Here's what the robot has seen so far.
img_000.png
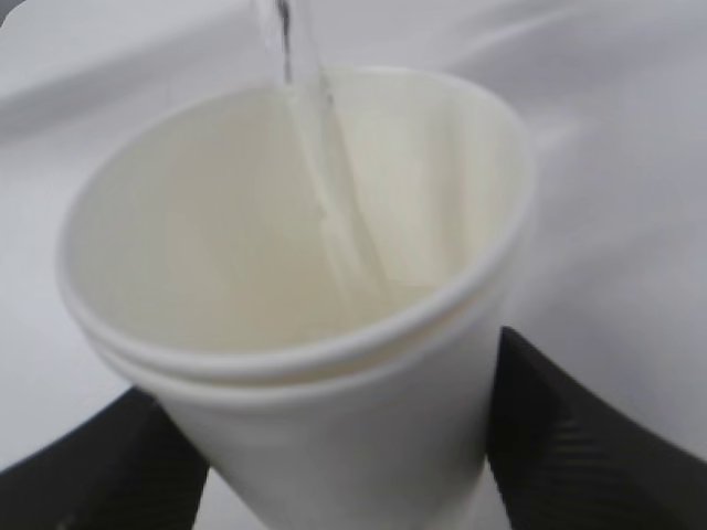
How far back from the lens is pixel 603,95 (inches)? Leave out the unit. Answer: 9.8
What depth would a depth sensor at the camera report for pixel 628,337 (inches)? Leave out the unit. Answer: 6.8
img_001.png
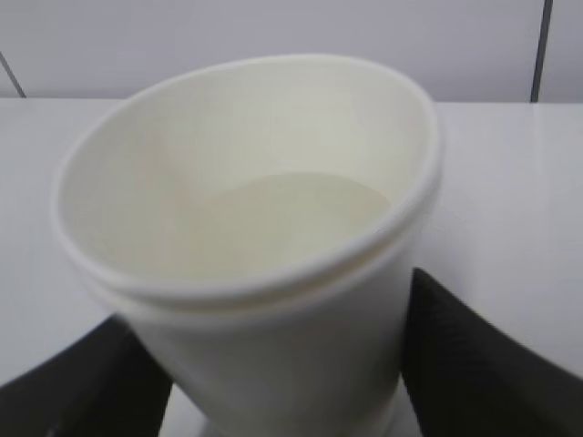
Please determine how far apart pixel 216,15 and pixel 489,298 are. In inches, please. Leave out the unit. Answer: 9.3
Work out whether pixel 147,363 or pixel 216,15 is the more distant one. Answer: pixel 216,15
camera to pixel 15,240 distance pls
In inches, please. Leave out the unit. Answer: 9.1
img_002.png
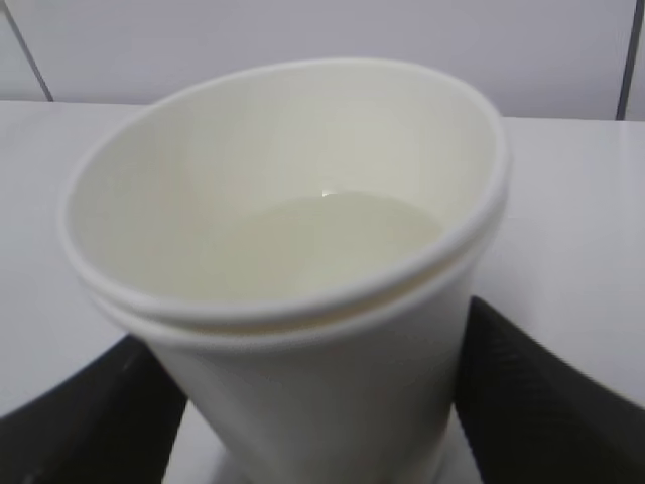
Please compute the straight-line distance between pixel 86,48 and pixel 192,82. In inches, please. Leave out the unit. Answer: 3.5
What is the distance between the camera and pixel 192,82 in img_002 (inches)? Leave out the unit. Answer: 13.6
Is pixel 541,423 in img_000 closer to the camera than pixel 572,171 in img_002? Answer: Yes.
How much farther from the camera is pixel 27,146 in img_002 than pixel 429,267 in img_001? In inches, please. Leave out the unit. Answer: 6.5
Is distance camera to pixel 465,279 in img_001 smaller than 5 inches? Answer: No.
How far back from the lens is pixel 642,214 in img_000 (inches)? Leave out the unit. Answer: 7.9
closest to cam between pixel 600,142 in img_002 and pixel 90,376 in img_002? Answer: pixel 90,376 in img_002
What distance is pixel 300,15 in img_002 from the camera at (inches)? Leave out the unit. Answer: 11.2
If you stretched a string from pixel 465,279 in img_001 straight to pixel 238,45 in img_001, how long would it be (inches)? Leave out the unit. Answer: 8.5
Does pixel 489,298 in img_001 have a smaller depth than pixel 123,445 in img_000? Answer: No.
